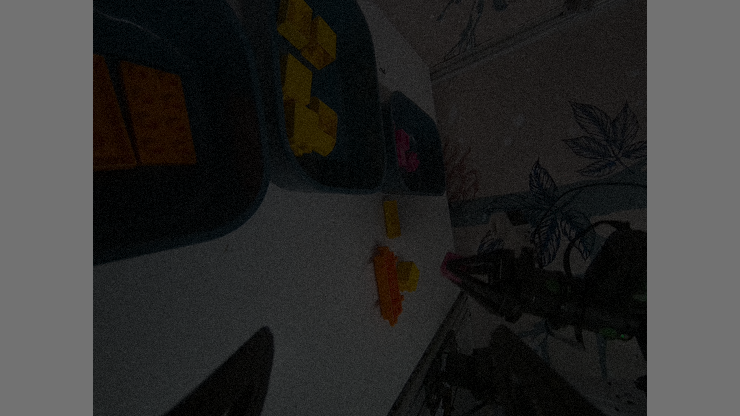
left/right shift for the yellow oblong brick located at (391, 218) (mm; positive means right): 21
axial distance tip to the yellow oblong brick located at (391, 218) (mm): 305
